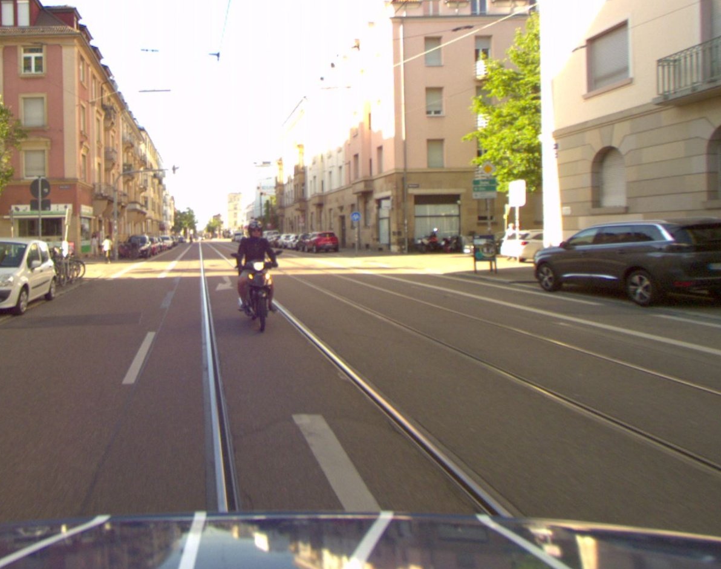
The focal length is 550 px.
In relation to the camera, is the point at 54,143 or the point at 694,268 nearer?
the point at 694,268

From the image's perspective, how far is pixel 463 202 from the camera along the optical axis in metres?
37.6

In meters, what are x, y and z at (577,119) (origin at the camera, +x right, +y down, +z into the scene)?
(6.62, -5.46, 20.33)

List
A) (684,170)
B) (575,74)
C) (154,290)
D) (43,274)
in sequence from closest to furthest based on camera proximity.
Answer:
1. (43,274)
2. (154,290)
3. (684,170)
4. (575,74)

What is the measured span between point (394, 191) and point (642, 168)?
64.9ft

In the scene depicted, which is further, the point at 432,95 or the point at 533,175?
the point at 432,95

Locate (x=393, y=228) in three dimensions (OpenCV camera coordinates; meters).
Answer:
(1.66, -3.70, 37.48)

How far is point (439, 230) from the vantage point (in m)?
37.4

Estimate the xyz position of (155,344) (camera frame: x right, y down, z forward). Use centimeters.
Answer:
(-310, 93, 795)

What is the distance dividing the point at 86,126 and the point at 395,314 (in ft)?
102

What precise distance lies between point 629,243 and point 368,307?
17.5ft

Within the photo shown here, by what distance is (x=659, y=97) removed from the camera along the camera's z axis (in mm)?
16456

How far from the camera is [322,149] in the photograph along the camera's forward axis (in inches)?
2152

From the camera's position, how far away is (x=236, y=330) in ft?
29.5

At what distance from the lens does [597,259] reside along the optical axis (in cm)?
1383

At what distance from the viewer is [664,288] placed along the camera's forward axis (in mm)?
12216

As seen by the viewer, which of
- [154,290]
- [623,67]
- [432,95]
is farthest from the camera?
[432,95]

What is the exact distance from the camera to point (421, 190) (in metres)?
36.8

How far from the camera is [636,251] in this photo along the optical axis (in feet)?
41.6

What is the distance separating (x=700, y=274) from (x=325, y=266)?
1403cm

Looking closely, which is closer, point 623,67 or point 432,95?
point 623,67

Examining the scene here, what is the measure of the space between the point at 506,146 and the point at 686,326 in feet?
70.9

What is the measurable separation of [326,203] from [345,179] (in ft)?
23.6
